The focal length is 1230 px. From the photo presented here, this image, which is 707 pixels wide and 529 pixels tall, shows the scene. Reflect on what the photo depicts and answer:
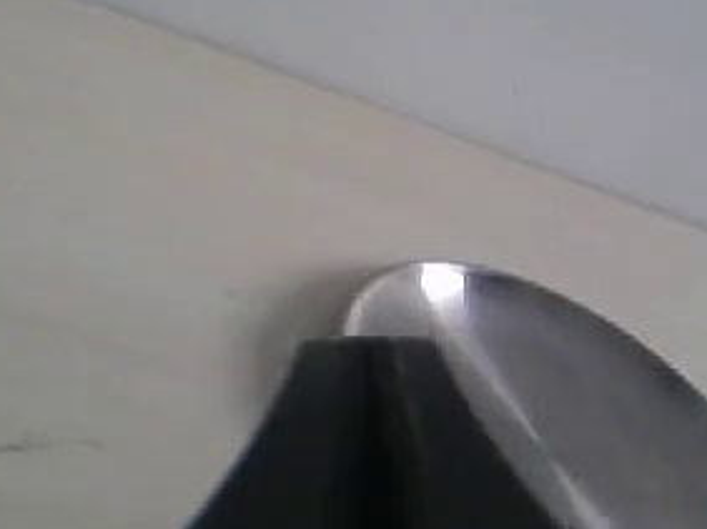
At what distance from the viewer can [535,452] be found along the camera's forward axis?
50.1 cm

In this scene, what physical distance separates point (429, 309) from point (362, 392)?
43.5 centimetres

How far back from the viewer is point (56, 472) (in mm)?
390

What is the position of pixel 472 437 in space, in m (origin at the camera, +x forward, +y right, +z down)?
(0.098, 0.009, 0.013)

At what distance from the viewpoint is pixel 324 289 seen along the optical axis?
1.759 feet

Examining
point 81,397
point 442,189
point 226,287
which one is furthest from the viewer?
point 442,189

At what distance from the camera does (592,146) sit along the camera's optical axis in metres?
0.741

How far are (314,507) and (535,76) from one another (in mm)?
644

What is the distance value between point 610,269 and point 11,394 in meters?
0.367

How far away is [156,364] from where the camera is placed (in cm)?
44.9

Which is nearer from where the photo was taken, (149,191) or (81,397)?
(81,397)

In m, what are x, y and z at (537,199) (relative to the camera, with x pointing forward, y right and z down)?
(0.705, 0.105, -0.037)

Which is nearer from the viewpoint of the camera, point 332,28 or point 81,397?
point 81,397

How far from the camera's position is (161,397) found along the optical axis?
43.7 centimetres

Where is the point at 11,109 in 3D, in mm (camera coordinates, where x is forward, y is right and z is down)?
(545, -152, -69)

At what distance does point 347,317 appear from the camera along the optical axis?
19.66 inches

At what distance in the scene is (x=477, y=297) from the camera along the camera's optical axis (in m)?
0.558

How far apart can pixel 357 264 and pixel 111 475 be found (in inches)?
7.66

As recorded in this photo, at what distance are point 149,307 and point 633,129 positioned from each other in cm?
37.0

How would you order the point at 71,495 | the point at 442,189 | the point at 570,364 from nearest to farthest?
1. the point at 71,495
2. the point at 570,364
3. the point at 442,189

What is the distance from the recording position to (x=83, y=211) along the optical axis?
50.6 cm

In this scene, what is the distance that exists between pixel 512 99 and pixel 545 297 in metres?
0.179

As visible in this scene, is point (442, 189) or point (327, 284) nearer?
point (327, 284)
